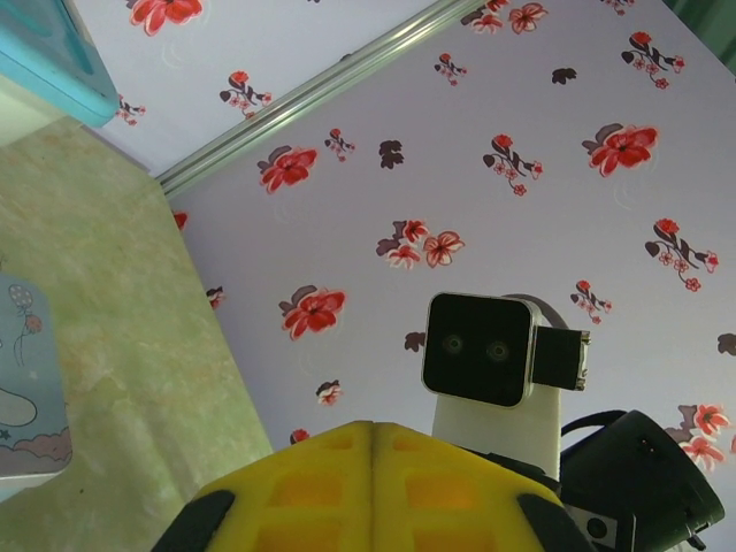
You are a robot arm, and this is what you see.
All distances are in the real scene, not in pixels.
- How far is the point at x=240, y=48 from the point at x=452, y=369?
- around 69.9 centimeters
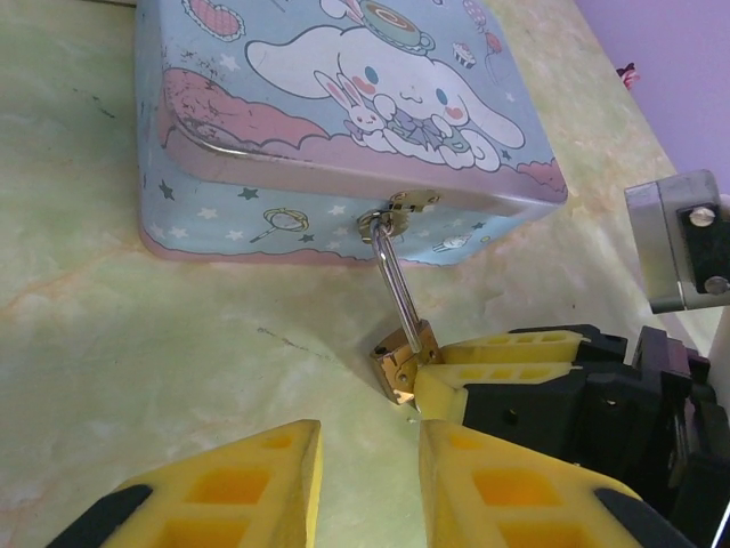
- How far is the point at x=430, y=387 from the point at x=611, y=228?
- around 29.1 centimeters
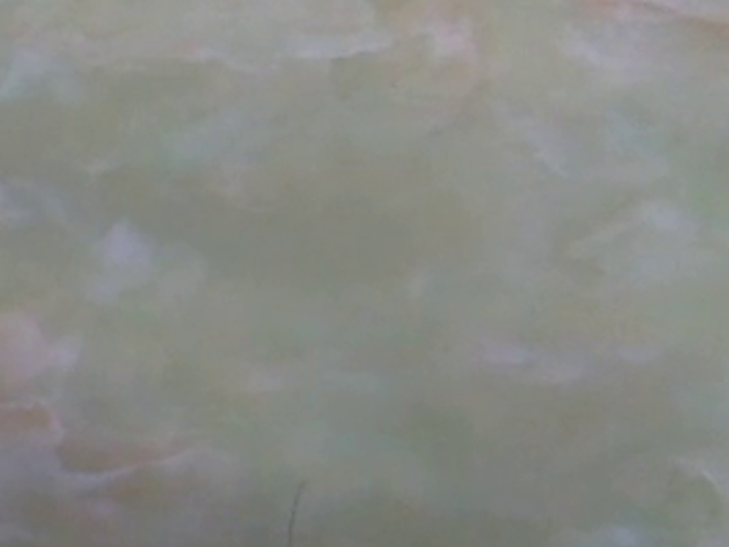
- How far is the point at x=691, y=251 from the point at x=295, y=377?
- around 7.9 centimeters
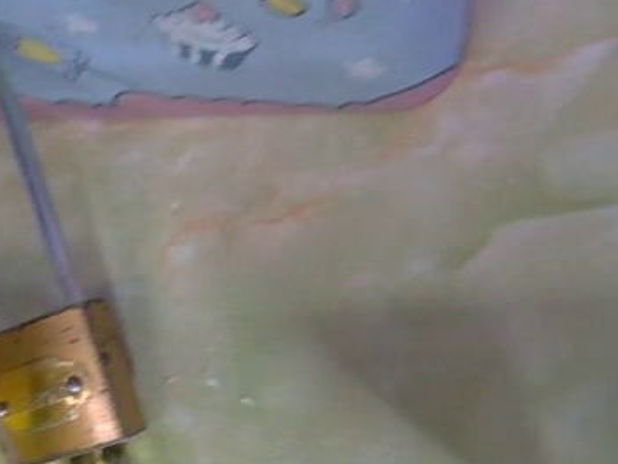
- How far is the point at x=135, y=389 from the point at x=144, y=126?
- around 5.9 centimeters
